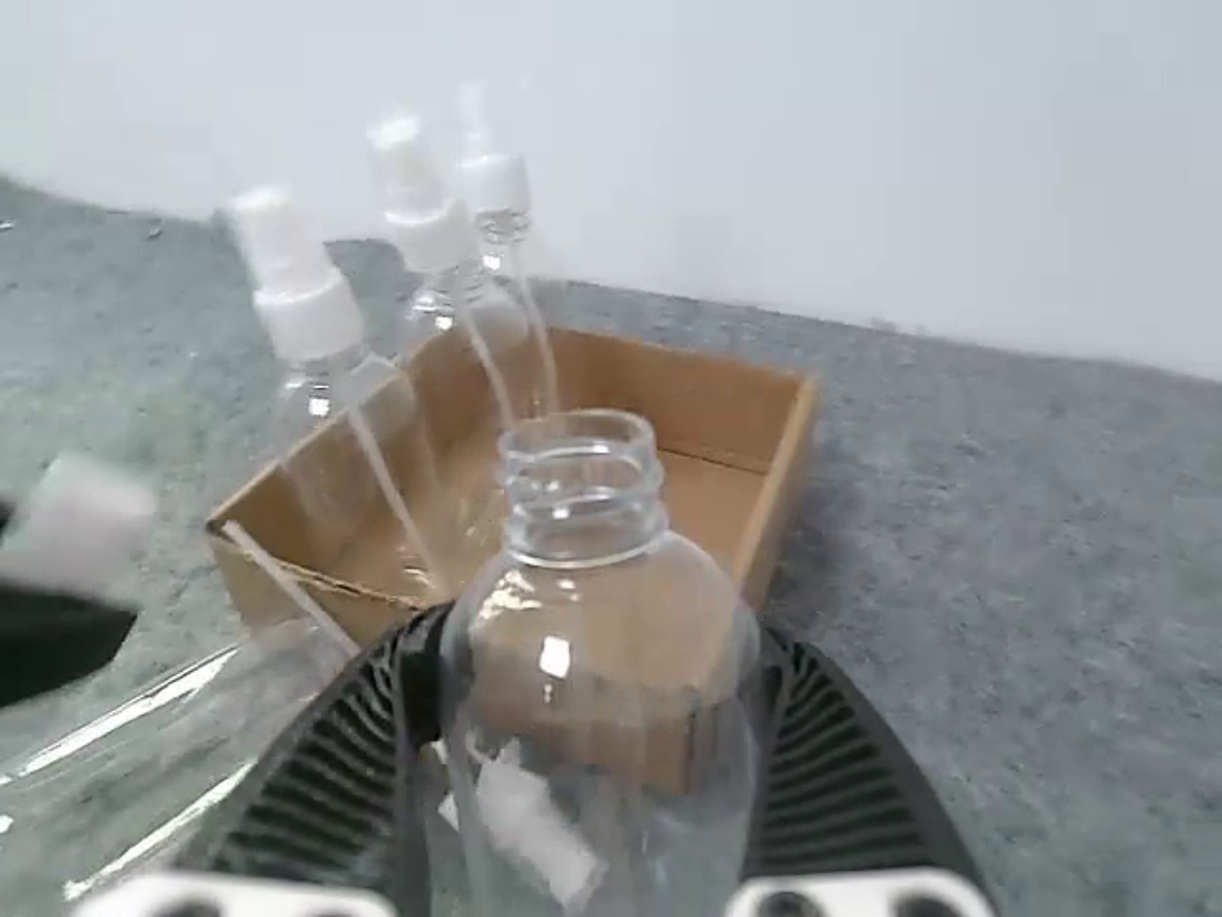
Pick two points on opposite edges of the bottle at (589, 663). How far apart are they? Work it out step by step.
Actual size: about 4.1 cm
Endpoints: (443, 663), (757, 663)
Apparent size = 757 - 443 = 314 px
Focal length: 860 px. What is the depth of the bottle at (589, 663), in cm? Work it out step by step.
Distance from the camera = focal length * actual size / apparent size = 860 * 4.1 / 314 = 11.2 cm
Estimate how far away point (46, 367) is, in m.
0.426
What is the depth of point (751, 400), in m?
0.340
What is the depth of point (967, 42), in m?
0.376
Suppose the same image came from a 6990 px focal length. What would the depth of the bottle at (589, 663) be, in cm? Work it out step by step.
Distance from the camera = focal length * actual size / apparent size = 6990 * 4.1 / 314 = 91.3 cm
